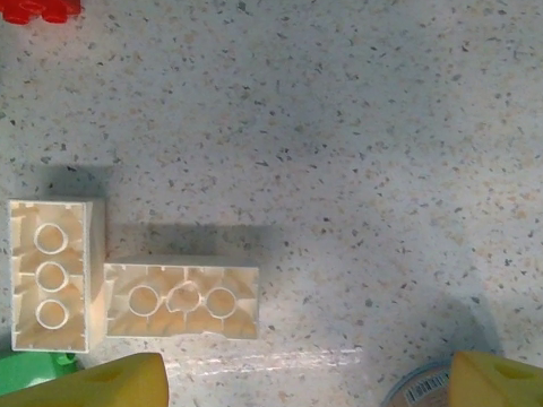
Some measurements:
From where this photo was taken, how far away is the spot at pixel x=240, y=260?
19.2 centimeters.

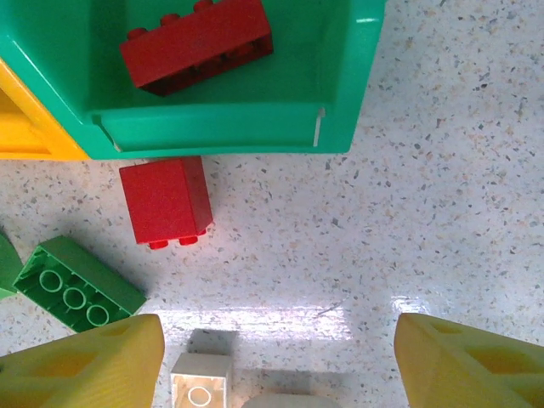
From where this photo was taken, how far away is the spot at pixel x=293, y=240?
19.0 centimeters.

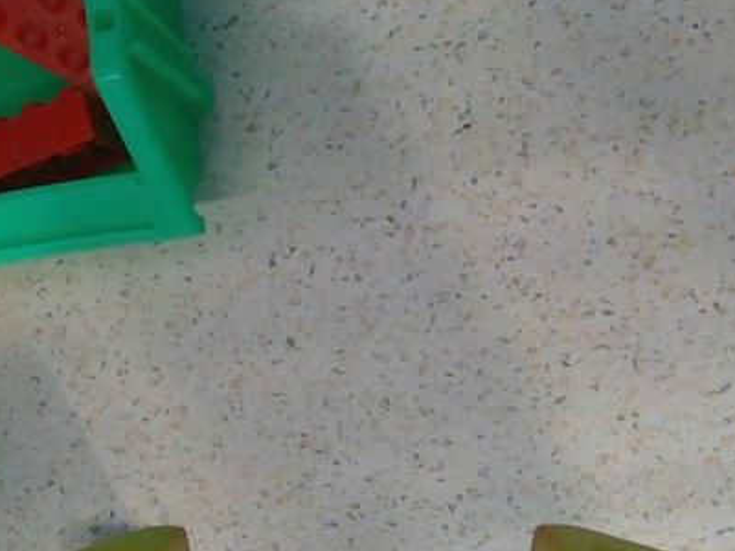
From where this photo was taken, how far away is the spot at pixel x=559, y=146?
25.7 centimeters.

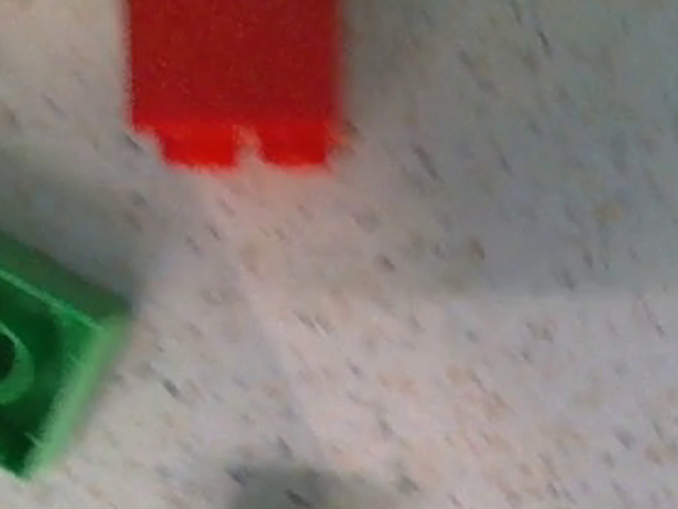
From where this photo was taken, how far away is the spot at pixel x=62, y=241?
18.3 centimeters.

